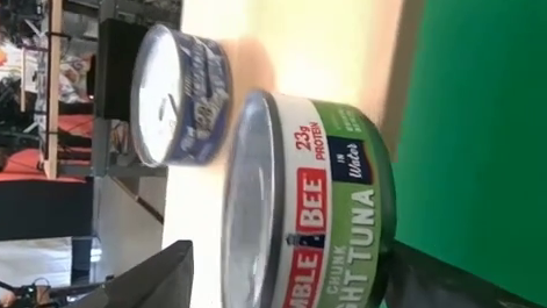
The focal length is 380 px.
the green-sided tuna tin near [308, 226] lateral offset from jaws (mm; count left as positive) = -3
the green-sided tuna tin near [308, 226] height off gripper centerline, wrist view (mm; use signs: + is up) = +16
